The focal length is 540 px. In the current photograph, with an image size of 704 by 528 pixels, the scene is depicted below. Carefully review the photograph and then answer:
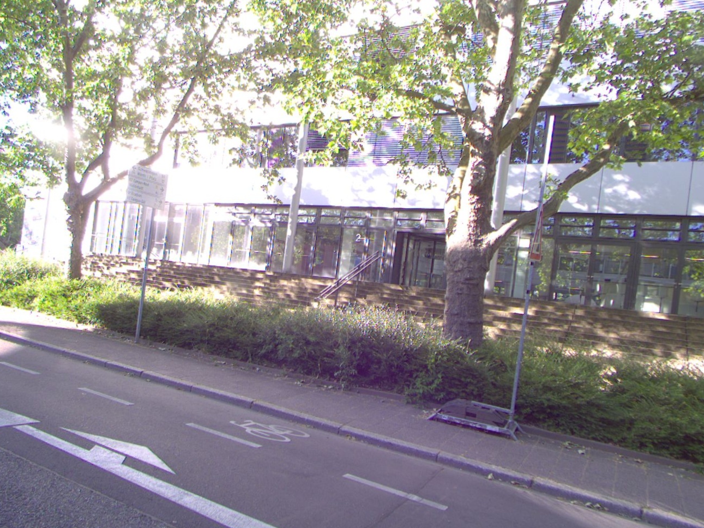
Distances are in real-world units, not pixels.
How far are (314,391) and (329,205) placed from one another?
1644cm

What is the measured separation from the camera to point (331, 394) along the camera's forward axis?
8468 millimetres

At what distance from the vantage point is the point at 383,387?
8.73 m

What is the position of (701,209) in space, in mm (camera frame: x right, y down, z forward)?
(10949, -1610, 18320)

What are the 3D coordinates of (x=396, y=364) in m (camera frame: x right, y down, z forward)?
(0.68, 1.52, 8.49)

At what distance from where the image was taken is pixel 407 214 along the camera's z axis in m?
27.8

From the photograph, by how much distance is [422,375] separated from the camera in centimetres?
829

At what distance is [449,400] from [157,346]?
239 inches

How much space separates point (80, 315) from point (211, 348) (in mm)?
4067

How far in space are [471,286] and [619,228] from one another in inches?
605

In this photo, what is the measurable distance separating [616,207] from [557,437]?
14035mm

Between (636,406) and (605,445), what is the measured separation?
0.88 m

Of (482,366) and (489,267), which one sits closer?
(482,366)

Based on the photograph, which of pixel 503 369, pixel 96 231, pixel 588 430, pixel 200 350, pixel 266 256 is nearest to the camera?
pixel 588 430

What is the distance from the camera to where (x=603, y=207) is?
19.5 metres

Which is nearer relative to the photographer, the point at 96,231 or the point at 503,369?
the point at 503,369

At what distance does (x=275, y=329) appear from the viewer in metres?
9.69

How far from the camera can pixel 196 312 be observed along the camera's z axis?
36.5ft

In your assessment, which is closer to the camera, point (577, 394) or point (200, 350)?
point (577, 394)

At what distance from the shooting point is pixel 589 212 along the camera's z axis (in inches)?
776

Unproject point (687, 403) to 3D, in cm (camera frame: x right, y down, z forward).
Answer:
(451, 184, 769)

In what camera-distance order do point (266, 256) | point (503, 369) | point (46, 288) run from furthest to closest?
point (266, 256), point (46, 288), point (503, 369)

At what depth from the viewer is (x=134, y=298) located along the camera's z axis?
1223 cm
